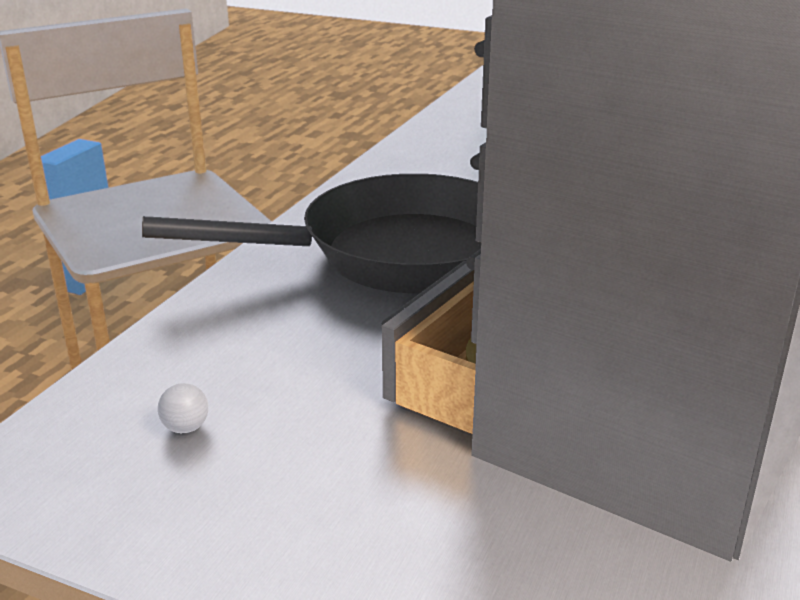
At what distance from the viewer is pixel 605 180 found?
56.8cm

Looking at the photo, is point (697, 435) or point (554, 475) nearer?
point (697, 435)

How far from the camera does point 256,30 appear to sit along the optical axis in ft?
18.126

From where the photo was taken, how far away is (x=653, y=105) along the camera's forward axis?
0.532 meters

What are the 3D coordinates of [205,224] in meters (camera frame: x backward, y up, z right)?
(-0.955, 0.077, -0.198)

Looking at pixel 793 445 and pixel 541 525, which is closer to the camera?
pixel 541 525

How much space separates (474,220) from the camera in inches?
43.04

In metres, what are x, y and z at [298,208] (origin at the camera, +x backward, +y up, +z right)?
(-1.145, 0.111, -0.124)

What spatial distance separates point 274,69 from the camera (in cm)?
479.9

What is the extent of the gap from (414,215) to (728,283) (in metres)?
0.599

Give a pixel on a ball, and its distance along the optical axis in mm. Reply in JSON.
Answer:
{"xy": [183, 408], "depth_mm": 732}

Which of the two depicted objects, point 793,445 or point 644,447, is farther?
point 793,445

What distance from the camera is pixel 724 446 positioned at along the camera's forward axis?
1.961 feet

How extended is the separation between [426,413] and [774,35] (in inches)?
15.69

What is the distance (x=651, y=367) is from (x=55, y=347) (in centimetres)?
216.1

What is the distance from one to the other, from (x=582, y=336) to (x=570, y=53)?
186 millimetres

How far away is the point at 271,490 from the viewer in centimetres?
69.5

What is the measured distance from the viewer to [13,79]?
200.4 cm
